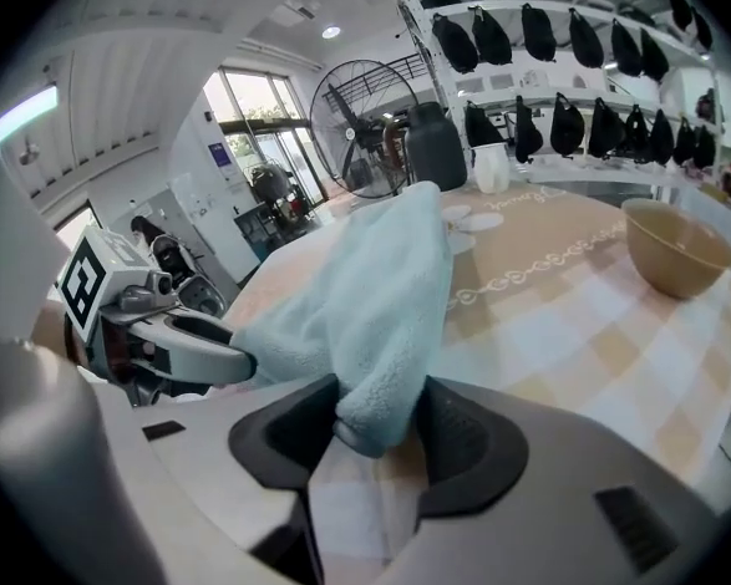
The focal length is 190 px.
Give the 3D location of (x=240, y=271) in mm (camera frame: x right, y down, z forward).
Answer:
(-1829, -285, 2493)

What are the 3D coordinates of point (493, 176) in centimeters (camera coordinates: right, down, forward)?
(24.1, -22.1, 27.2)

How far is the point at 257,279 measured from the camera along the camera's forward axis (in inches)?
17.67

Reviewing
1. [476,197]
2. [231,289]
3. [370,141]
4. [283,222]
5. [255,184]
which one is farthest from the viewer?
[283,222]

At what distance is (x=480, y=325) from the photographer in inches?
4.87

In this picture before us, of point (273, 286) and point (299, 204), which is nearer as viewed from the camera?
point (273, 286)

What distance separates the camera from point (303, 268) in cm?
36.4

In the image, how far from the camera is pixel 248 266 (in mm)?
2602

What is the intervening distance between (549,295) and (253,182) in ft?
13.76

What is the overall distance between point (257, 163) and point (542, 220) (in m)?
4.72

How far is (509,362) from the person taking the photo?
94 mm

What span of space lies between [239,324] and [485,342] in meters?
0.34

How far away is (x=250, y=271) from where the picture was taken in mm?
2630

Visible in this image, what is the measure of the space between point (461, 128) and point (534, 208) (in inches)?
26.76

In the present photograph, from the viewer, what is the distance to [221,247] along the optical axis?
7.342 ft

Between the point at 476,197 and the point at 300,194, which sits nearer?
the point at 476,197

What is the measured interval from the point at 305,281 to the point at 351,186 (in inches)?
43.14

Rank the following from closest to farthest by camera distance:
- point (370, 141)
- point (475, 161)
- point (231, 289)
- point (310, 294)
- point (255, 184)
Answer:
point (310, 294), point (475, 161), point (370, 141), point (231, 289), point (255, 184)

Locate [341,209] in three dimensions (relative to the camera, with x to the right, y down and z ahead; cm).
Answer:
(-44.8, -151.3, 324.8)

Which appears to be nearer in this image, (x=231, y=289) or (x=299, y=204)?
(x=231, y=289)

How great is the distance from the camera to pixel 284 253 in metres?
0.54

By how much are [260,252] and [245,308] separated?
2964 mm

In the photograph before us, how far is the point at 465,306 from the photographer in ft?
0.47
